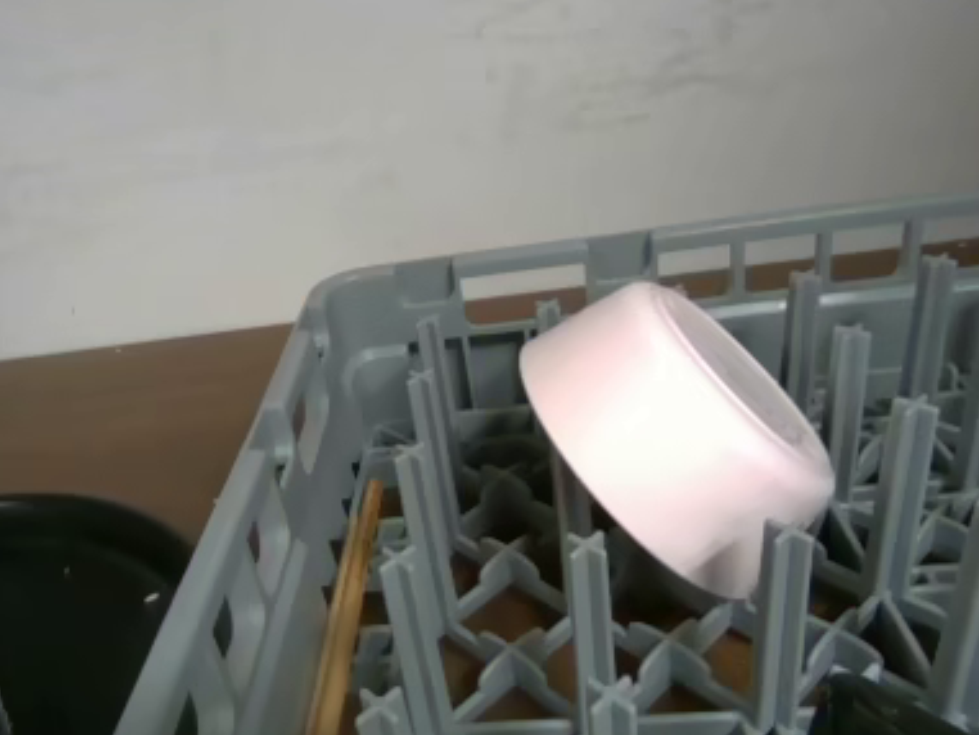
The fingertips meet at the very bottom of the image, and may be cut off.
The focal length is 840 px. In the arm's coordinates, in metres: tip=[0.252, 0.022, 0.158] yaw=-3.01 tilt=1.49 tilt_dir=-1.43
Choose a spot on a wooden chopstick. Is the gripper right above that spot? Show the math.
Wooden chopstick: at (340, 666)
Spot straight below the gripper: below the image
Gap right in the image ≈ -0.046 m
Gap up in the image ≈ 0.147 m
Image right, in the arm's axes = (cos(yaw), sin(yaw)) = (cos(-3.01), sin(-3.01)) = (-0.991, -0.131)
Image up, in the arm's axes = (-sin(yaw), cos(yaw)) = (0.131, -0.991)
Move = gap right * image right + gap up * image up = -0.046 * (-0.991, -0.131) + 0.147 * (0.131, -0.991) = (0.065, -0.140) m
Target = tip + move = (0.252, 0.022) + (0.065, -0.140) = (0.317, -0.118) m
Distance to move = sqrt(0.065^2 + (-0.140)^2) = 0.154 m
Lined up (within 0.02 m)? 0.154 >= 0.02, so no
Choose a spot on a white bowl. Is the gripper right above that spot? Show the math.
White bowl: at (674, 435)
Spot straight below the gripper: below the image
Gap right in the image ≈ 0.074 m
Gap up in the image ≈ 0.154 m
Image right, in the arm's axes = (cos(yaw), sin(yaw)) = (cos(-3.01), sin(-3.01)) = (-0.991, -0.131)
Image up, in the arm's axes = (-sin(yaw), cos(yaw)) = (0.131, -0.991)
Move = gap right * image right + gap up * image up = 0.074 * (-0.991, -0.131) + 0.154 * (0.131, -0.991) = (-0.053, -0.162) m
Target = tip + move = (0.252, 0.022) + (-0.053, -0.162) = (0.199, -0.140) m
Distance to move = sqrt((-0.053)^2 + (-0.162)^2) = 0.170 m
Lined up (within 0.02 m)? 0.170 >= 0.02, so no
